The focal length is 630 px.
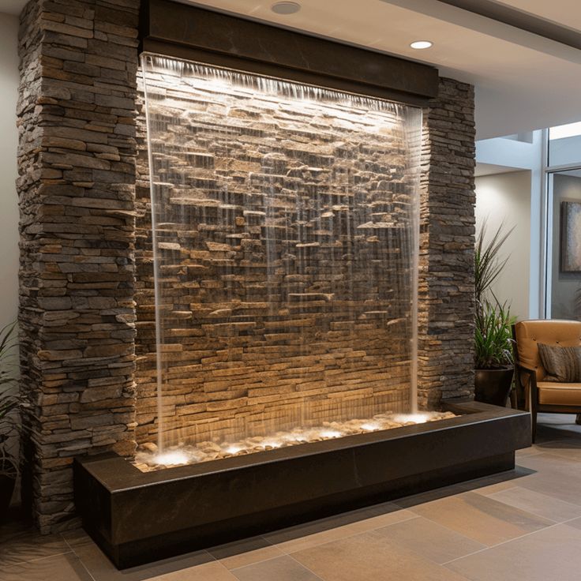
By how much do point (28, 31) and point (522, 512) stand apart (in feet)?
12.0

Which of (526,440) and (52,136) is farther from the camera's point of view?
(526,440)

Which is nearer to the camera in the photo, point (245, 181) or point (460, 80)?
point (245, 181)

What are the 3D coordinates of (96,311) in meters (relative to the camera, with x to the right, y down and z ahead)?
(-0.97, 0.10, 3.15)

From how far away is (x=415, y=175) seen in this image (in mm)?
4566

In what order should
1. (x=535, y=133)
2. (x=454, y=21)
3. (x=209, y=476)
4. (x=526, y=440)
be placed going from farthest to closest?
(x=535, y=133)
(x=526, y=440)
(x=454, y=21)
(x=209, y=476)

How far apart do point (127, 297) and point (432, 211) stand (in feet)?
7.72

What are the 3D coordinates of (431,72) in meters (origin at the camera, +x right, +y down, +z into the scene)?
(0.98, -1.51, 4.37)

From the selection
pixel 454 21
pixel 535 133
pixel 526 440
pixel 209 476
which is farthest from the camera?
pixel 535 133

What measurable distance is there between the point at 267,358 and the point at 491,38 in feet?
7.80

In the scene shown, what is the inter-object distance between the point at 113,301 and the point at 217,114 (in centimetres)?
131

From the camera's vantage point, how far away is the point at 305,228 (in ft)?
13.6

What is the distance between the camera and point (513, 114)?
5.52 meters

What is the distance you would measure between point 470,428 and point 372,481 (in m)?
0.82

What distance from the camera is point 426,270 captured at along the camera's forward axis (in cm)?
452

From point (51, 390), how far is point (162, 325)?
73 centimetres

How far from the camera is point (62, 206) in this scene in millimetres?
3057

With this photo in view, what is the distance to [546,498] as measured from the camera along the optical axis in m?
3.65

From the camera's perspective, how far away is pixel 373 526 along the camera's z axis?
3.26 meters

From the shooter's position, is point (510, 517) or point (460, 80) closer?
point (510, 517)

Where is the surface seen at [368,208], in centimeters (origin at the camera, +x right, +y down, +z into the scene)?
(54, -57, 439)

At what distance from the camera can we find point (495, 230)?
8.30 meters

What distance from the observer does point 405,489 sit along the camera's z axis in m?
3.68
